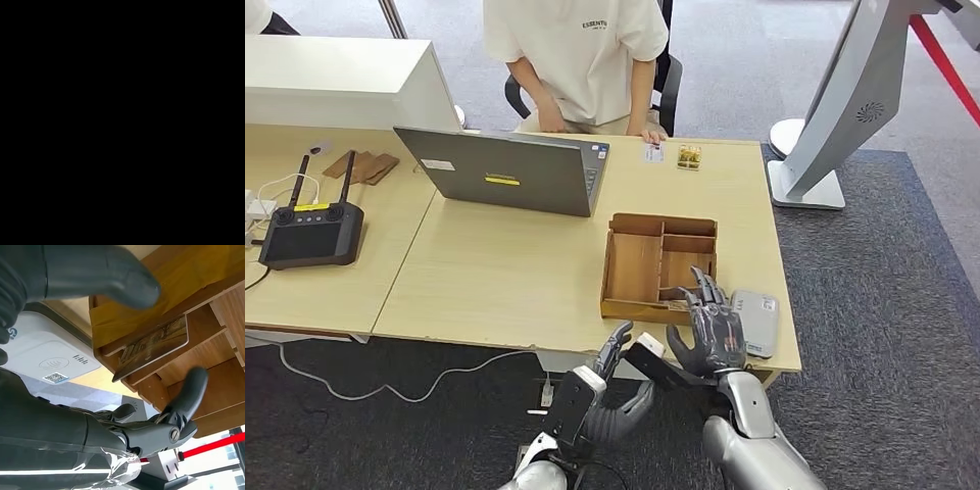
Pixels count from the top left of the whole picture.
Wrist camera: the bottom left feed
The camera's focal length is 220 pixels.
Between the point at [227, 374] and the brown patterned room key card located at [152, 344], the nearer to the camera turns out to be the brown patterned room key card located at [152, 344].
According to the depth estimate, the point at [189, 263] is 15.1 centimeters from the camera.
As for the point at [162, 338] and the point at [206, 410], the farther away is the point at [206, 410].
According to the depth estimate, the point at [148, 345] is 14.9 centimeters from the camera.
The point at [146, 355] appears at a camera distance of 13.6 centimeters.
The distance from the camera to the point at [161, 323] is 16.0 centimeters.
